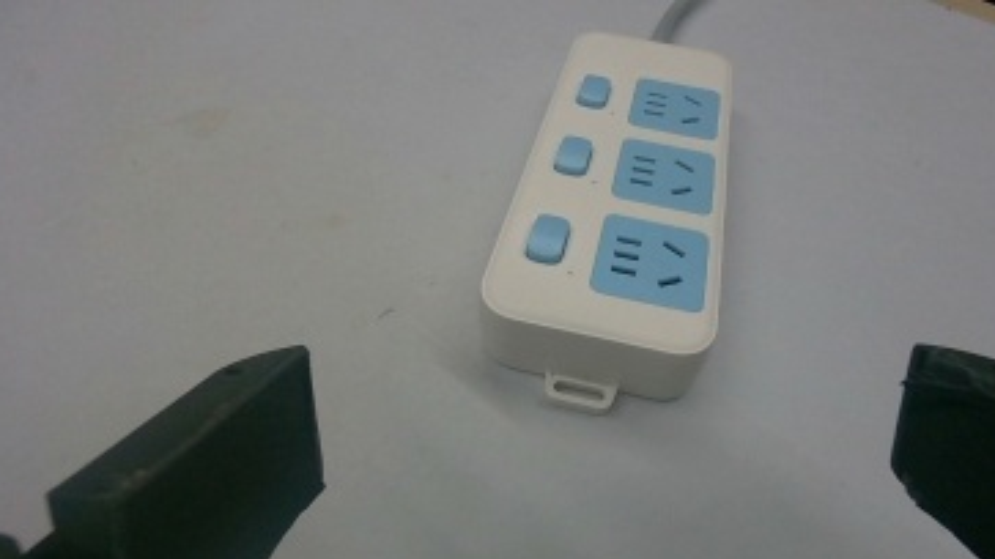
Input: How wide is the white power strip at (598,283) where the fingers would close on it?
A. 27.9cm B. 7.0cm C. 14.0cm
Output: B
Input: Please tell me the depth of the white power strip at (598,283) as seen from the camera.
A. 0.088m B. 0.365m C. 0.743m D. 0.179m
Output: D
